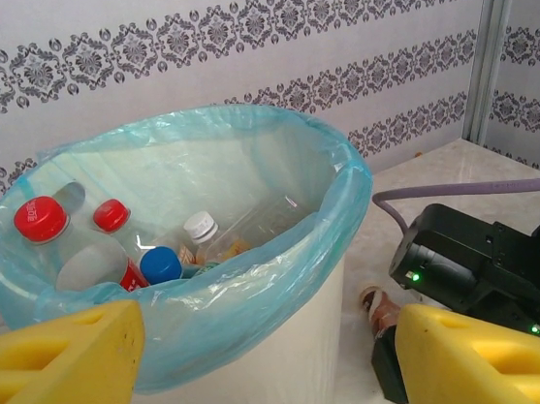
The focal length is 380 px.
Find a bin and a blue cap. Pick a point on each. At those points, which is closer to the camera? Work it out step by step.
Bin: at (241, 336), depth ≈ 19.3 cm
Blue cap: at (160, 265), depth ≈ 31.1 cm
Comparison: 19.3 < 31.1
Closer: bin
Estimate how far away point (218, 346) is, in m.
0.19
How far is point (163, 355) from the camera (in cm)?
18.5
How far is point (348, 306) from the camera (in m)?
0.53
